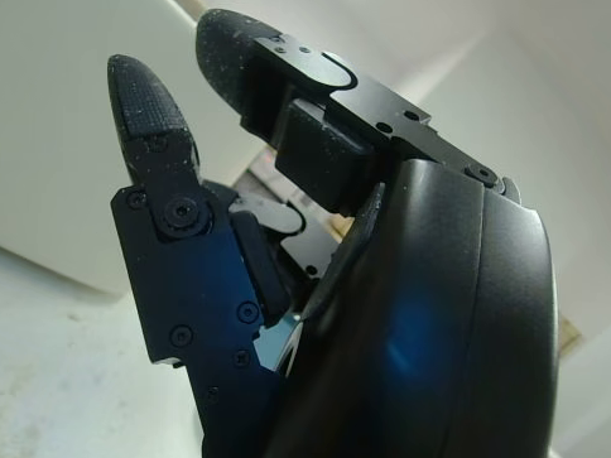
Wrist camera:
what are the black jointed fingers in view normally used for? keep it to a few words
gripping and holding objects

how far apart the point at (80,382) and the point at (83,326)
[inches] Return JSON.
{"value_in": 1.6}

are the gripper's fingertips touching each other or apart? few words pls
apart, with a gap between

Camera distance of the point at (80,382)? [inches] Return JSON.
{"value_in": 7.4}

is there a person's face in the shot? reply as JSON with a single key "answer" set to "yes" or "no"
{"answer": "no"}

how far is it the point at (10,114) to the point at (82,242)
[inches] Return JSON.
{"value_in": 3.0}

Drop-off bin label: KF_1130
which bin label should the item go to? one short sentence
The item should go to the bin labelled KF_1130.

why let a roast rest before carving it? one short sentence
Resting lets the juices settle back into the meat so less runs out when it's cut.

